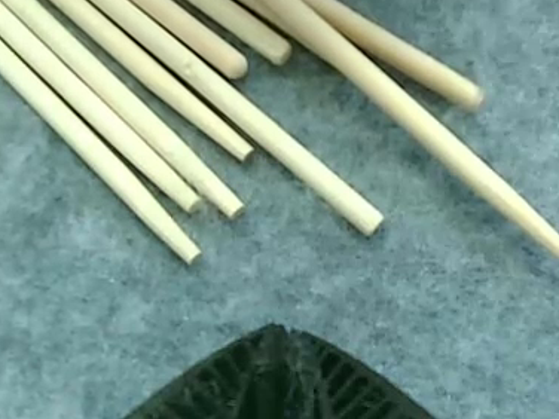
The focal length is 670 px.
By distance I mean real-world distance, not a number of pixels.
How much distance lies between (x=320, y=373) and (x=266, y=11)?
0.081 metres

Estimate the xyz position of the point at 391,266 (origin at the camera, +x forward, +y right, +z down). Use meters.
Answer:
(0.139, 0.024, 0.012)

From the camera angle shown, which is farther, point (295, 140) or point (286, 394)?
point (295, 140)

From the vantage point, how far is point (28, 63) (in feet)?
0.517

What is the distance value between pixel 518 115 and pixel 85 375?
0.107 metres

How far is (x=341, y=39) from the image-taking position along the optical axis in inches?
5.68

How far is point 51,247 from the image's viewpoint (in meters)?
0.151

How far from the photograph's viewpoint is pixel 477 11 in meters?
0.146

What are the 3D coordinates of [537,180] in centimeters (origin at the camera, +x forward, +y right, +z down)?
(13.8, 5.4, -0.6)

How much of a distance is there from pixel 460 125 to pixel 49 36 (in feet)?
0.308

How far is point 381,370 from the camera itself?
136 mm

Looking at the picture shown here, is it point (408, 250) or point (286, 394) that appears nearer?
point (286, 394)

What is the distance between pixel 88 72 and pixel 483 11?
0.291 feet

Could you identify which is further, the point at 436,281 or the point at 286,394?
the point at 436,281

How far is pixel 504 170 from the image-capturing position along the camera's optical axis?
13.9 cm

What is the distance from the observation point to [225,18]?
151mm

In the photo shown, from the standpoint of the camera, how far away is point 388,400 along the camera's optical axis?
10.4cm

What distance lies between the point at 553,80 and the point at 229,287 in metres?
0.083

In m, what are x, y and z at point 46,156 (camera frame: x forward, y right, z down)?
(0.155, -0.052, -0.012)

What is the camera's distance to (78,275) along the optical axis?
0.489 feet

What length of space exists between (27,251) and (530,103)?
11.4 cm
